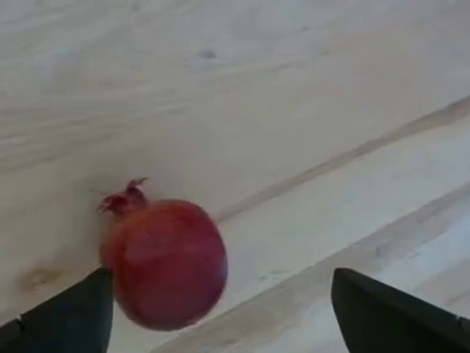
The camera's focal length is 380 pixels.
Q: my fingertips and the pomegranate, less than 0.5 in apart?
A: No.
